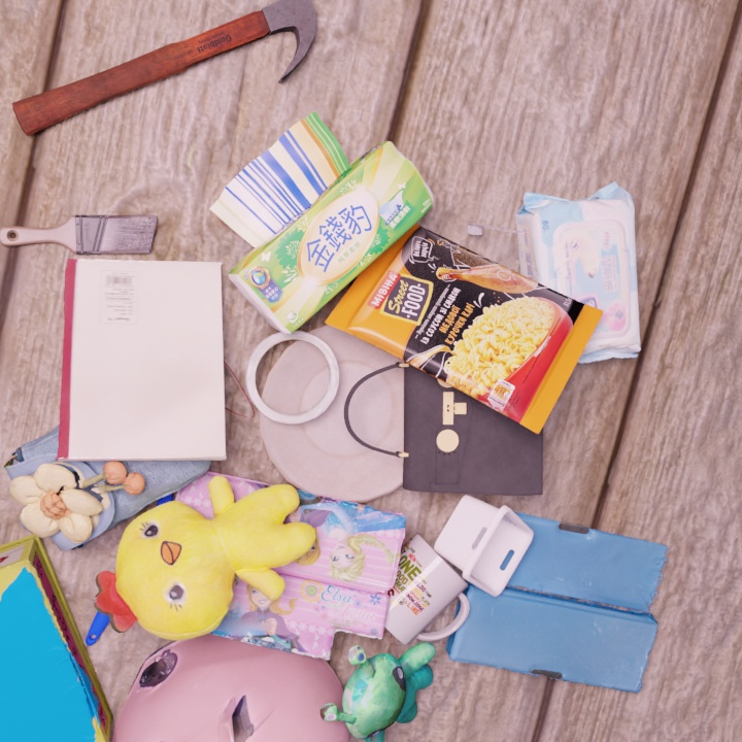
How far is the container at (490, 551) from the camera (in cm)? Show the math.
Endpoints: (507, 506), (463, 579)
True span ~ 8.6 cm
Apparent span = sqrt((507 - 463)**2 + (579 - 506)**2) = 85 px
Focal length ~ 950 px
Distance = focal length * true span / apparent span = 950 * 8.6 / 85 = 96.1 cm
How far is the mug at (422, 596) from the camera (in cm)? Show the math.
Endpoints: (418, 534), (419, 639)
True span ~ 11.0 cm
Apparent span = sqrt((419 - 418)**2 + (639 - 534)**2) = 105 px
Distance = focal length * true span / apparent span = 950 * 11.0 / 105 = 99.5 cm
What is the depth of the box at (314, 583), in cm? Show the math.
Endpoints: (173, 500), (401, 549)
True span ~ 23.2 cm
Apparent span = sqrt((401 - 173)**2 + (549 - 500)**2) = 233 px
Distance = focal length * true span / apparent span = 950 * 23.2 / 233 = 94.6 cm
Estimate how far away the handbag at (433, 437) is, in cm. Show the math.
Endpoints: (349, 392), (540, 493)
True span ~ 21.6 cm
Apparent span = sqrt((540 - 349)**2 + (493 - 392)**2) = 216 px
Distance = focal length * true span / apparent span = 950 * 21.6 / 216 = 95.0 cm
